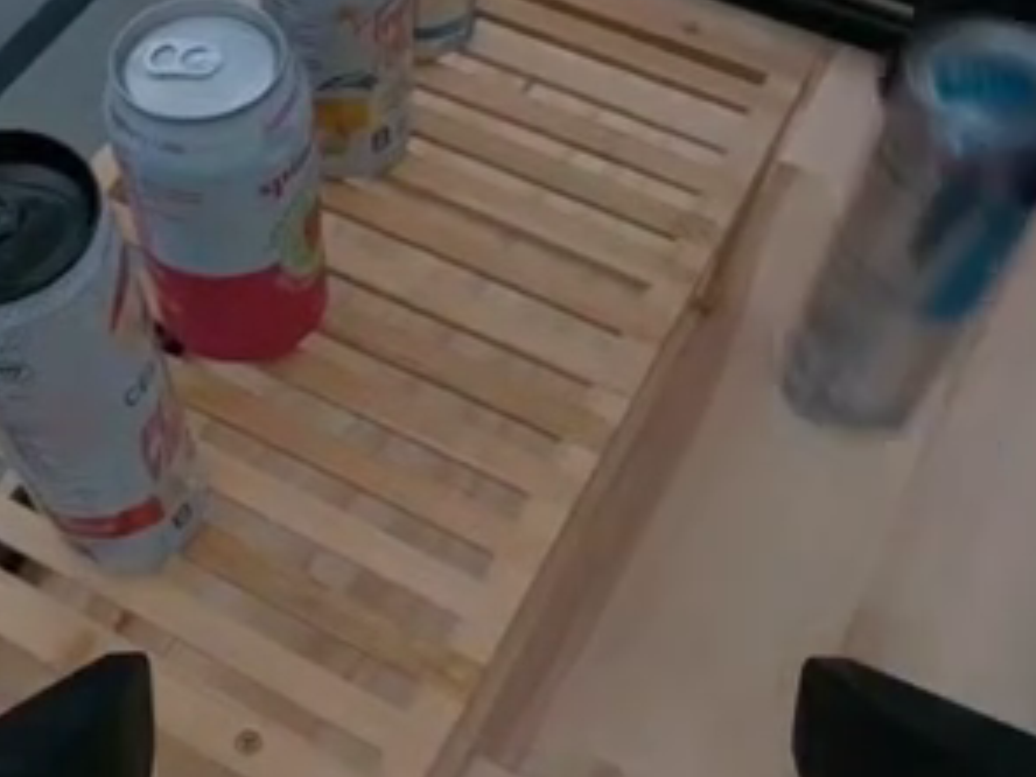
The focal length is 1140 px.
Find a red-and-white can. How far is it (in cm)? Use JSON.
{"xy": [208, 78], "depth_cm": 34.2}
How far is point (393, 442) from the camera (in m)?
0.425
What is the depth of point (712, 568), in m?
0.580
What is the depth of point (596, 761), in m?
0.537
